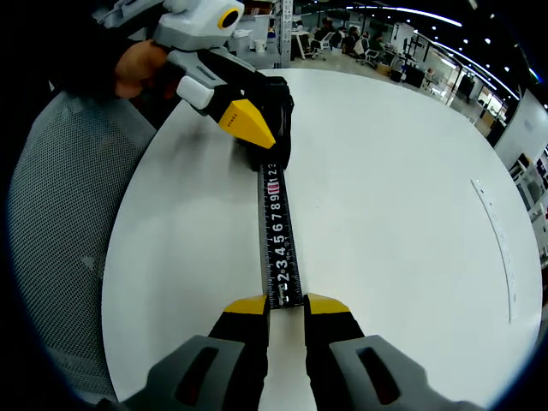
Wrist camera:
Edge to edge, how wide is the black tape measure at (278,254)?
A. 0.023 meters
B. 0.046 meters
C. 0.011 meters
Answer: A
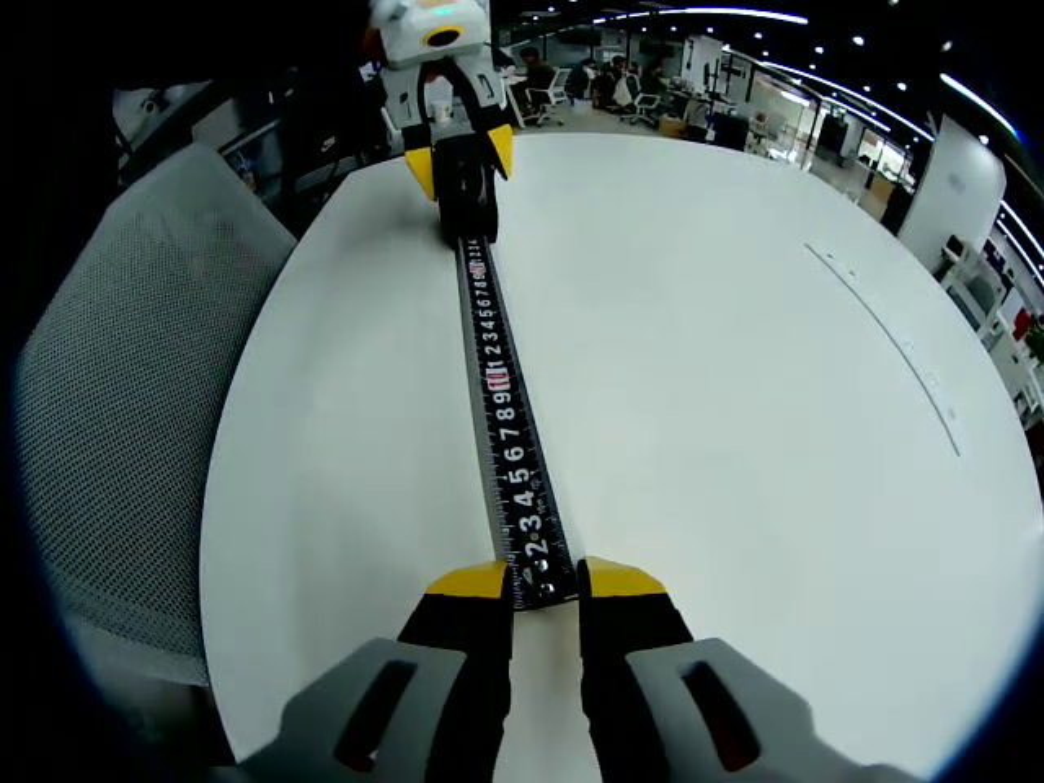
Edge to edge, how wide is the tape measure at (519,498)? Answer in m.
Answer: 0.026 meters.
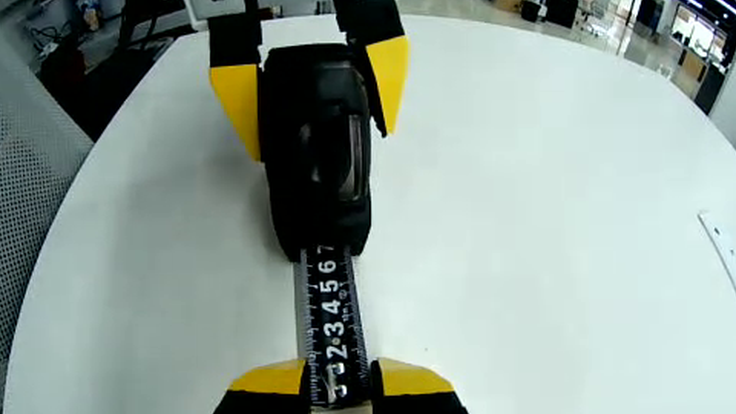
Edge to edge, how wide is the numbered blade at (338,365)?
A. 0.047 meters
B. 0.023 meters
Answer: B
